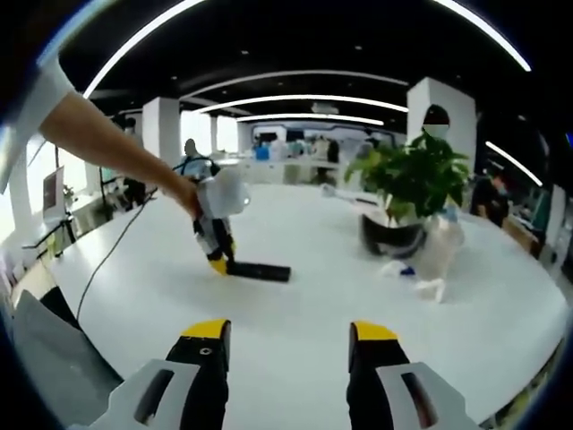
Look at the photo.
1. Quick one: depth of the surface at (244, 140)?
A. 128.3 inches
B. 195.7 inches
B
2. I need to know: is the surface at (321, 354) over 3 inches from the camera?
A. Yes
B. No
A
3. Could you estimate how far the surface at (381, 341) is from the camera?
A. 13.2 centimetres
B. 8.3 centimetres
B
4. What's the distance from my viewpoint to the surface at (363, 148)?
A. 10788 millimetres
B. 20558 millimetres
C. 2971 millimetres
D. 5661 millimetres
C
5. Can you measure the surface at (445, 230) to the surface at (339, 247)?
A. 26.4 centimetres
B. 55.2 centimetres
A
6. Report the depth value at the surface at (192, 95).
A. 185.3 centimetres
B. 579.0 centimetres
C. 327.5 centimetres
C
